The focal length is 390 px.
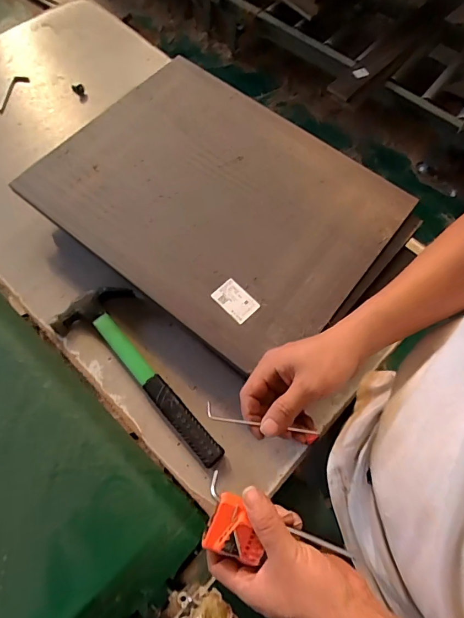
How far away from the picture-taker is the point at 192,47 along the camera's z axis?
2.246 metres

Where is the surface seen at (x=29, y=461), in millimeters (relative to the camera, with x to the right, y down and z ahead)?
(-263, 198, 510)

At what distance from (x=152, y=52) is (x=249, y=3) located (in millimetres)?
1407

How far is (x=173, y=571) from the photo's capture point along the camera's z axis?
0.481 meters

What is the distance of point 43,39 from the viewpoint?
86.7 cm

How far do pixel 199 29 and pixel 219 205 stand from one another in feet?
6.926

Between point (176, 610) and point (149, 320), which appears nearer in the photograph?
point (176, 610)

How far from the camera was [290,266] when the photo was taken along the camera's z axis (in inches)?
22.69

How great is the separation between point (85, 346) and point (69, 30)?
0.760 meters

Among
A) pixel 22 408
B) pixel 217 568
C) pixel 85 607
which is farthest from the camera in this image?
pixel 22 408

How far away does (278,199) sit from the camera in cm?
61.8

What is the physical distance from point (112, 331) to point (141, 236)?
0.152 m

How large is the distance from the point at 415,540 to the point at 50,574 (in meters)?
0.401

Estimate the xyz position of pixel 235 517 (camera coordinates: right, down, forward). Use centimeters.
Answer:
(0.3, 19.0, 36.1)

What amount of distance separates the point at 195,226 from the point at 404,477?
16.40 inches

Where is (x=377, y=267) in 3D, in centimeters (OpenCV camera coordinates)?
(22.0, -6.2, 59.7)

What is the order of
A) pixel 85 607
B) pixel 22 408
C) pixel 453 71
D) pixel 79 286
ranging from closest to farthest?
pixel 85 607, pixel 22 408, pixel 79 286, pixel 453 71

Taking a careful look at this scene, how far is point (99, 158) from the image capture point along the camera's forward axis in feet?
2.051

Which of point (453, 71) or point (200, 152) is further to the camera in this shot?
point (453, 71)

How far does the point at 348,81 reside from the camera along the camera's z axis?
159.9 cm

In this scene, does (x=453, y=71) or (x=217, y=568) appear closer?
(x=217, y=568)

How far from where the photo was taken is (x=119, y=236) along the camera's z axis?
0.570 meters

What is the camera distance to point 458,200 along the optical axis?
1752 millimetres
